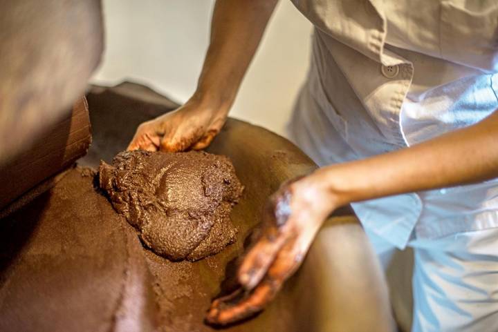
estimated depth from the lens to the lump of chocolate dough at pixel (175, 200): 92.1 cm
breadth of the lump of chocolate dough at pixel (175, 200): 18.5 cm
